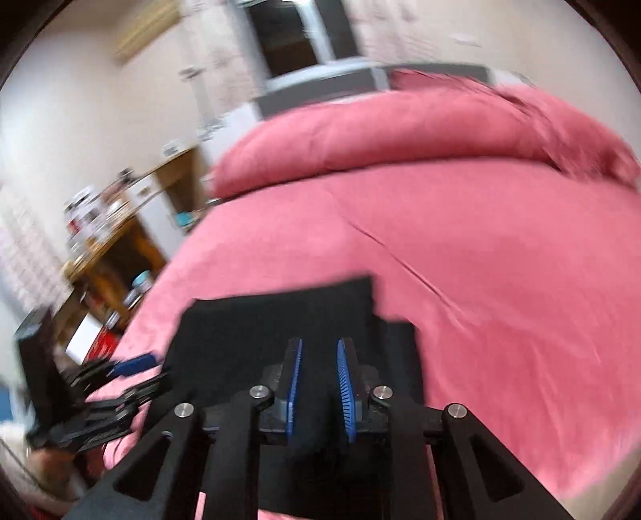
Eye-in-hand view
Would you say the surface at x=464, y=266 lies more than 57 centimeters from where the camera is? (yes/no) no
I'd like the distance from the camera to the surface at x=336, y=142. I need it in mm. 600 millimeters
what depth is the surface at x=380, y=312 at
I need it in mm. 278 millimeters
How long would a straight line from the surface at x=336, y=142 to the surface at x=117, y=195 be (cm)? 140 centimeters
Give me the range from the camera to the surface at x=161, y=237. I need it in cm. 142 centimeters
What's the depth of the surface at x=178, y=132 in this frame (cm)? 171 centimeters
